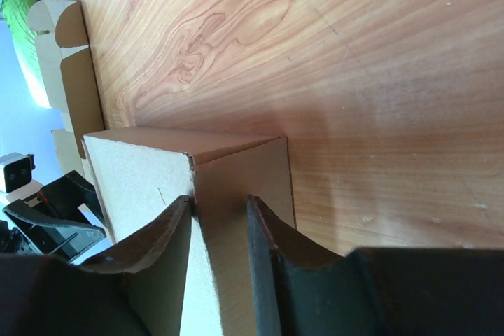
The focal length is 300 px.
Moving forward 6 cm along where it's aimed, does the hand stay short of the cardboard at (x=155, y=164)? no
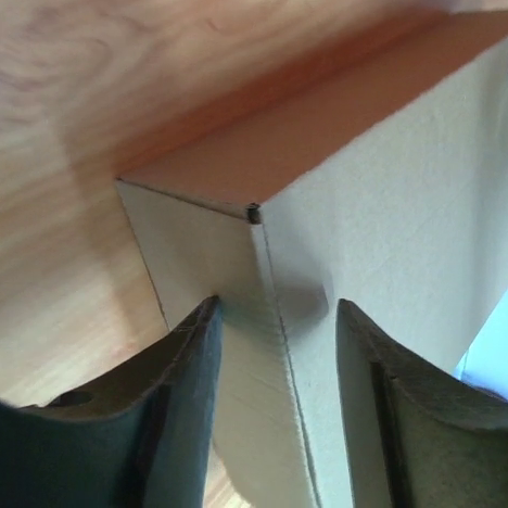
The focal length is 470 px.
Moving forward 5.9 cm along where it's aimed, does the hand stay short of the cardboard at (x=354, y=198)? no
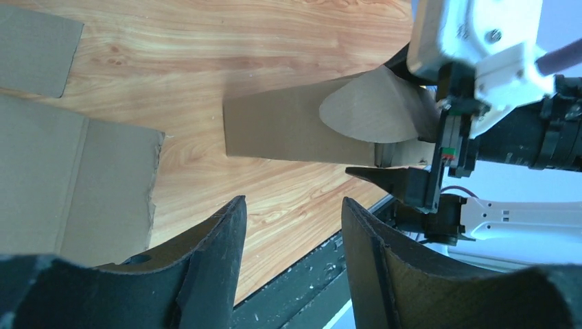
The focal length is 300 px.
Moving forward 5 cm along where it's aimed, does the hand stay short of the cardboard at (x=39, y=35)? yes
